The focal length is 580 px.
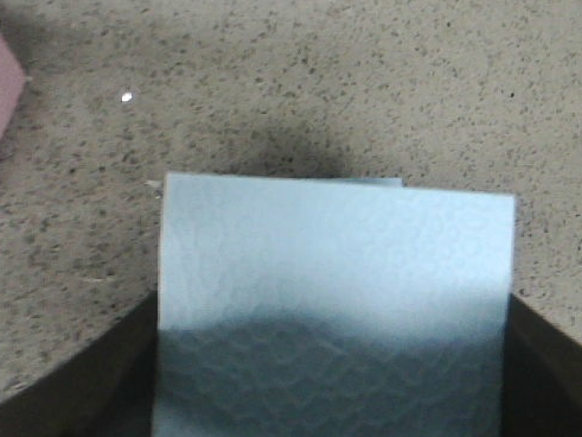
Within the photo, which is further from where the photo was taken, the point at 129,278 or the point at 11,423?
the point at 129,278

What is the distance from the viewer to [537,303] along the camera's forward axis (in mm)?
268

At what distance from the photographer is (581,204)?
27.8 centimetres

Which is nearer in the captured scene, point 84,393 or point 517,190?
point 84,393

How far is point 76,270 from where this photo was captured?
0.736 ft

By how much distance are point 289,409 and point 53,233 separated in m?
0.155

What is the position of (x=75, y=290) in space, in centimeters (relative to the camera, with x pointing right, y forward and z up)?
(-8.0, 22.4, -2.6)

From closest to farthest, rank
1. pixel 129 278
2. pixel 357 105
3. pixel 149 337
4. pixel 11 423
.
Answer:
pixel 11 423 → pixel 149 337 → pixel 129 278 → pixel 357 105

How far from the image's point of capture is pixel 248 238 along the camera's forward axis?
10.0cm

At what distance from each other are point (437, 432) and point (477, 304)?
0.074ft

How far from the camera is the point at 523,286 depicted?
26.7cm

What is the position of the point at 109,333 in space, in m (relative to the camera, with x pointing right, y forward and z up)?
(-0.029, 0.098, -0.018)

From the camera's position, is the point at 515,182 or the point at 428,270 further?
the point at 515,182

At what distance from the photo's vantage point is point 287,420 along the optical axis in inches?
3.89

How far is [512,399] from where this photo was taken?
0.312 feet

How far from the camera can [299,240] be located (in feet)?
0.326

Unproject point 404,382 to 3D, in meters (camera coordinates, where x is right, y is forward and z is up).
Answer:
(0.019, 0.099, -0.028)

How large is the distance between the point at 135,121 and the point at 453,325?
171 mm

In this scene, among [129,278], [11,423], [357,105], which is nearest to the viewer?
[11,423]

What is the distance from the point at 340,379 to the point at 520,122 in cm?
21.6

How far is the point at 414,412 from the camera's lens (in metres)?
0.099

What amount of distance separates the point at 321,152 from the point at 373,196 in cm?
15.2

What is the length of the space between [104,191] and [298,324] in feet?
0.496
